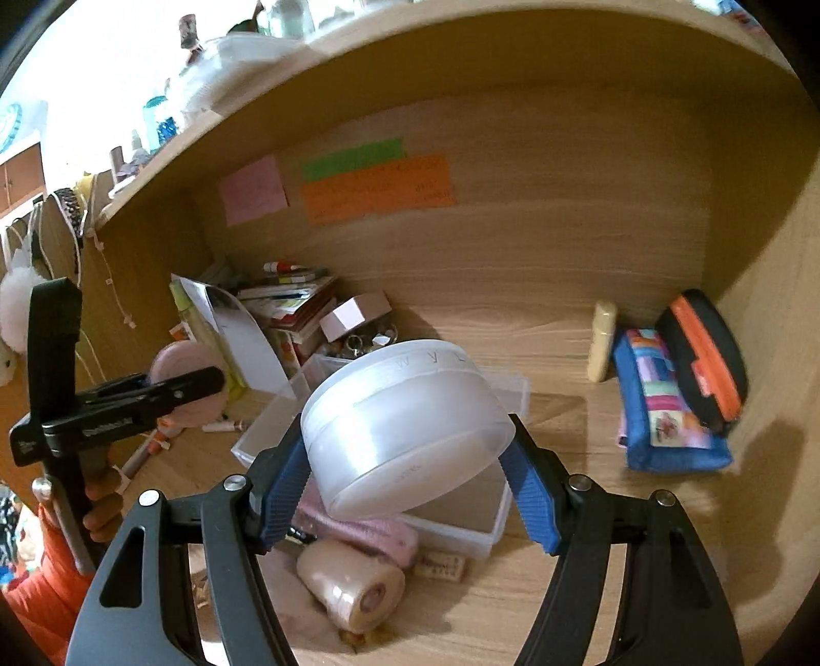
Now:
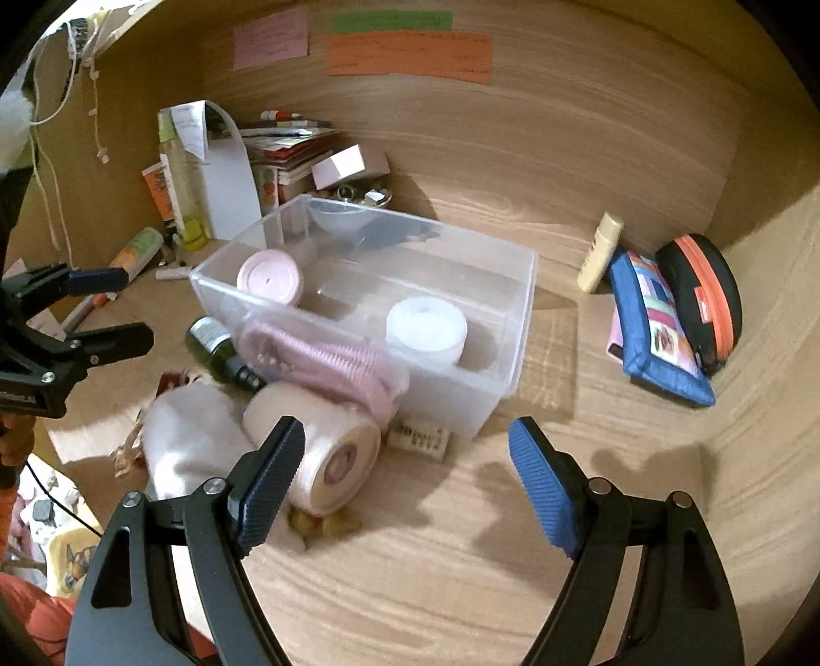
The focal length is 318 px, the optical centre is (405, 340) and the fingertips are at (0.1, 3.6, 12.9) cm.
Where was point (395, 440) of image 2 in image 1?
[419, 570]
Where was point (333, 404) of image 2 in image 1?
[362, 557]
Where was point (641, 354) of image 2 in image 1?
[643, 451]
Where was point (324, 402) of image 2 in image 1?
[354, 556]
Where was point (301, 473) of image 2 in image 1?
[340, 606]
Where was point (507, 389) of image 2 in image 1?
[494, 539]
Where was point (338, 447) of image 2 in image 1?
[367, 589]
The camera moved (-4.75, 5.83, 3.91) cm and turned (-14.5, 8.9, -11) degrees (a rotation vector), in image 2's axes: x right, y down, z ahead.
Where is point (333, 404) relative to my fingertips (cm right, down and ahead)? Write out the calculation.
In image 1: (362, 557)
Lens distortion: too large to triangulate
Depth by eye: about 17.1 cm
Right of the camera: about -4.0 cm
Down from the camera: about 3.6 cm
From the fingertips = (right, down, depth) - fingertips = (-4.0, 3.6, 17.1) - (0.1, 3.6, 12.9) = (-4.1, 0.0, 4.2) cm
Is that point where the fingertips would close? no
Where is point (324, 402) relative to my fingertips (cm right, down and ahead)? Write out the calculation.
In image 1: (354, 556)
Lens distortion: too large to triangulate
Depth by eye: about 17.1 cm
Right of the camera: about -4.6 cm
Down from the camera: about 3.5 cm
From the fingertips = (right, down, depth) - fingertips = (-4.6, 3.5, 17.1) - (0.1, 3.6, 12.9) = (-4.7, -0.1, 4.2) cm
Is that point where the fingertips would close? no
